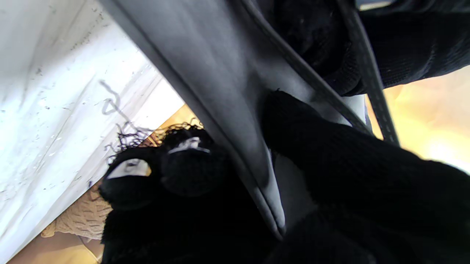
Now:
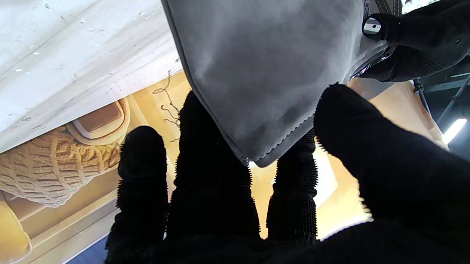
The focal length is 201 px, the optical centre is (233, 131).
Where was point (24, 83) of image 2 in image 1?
[62, 159]
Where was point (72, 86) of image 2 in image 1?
[103, 144]
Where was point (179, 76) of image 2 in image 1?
hidden
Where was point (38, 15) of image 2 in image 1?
[43, 116]
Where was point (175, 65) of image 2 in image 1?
hidden
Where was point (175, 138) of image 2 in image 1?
hidden
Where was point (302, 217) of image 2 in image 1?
moved
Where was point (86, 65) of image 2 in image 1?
[107, 127]
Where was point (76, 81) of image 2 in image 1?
[104, 140]
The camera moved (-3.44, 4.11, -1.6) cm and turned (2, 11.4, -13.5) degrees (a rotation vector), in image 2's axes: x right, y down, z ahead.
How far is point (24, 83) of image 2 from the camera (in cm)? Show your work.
Match in image 1: (62, 159)
Lens distortion: too large to triangulate
Depth by eye ~ 22.6 cm
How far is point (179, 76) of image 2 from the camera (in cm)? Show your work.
Match in image 1: hidden, so can't triangulate
Depth by eye ~ 55.1 cm
